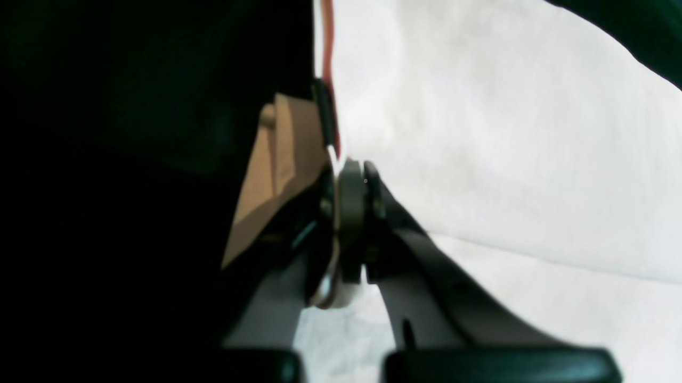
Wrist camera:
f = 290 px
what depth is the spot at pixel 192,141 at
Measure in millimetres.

I'd say 118 millimetres.

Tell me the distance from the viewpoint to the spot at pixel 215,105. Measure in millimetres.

Roughly 117 millimetres.

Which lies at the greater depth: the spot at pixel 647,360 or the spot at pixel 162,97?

the spot at pixel 647,360

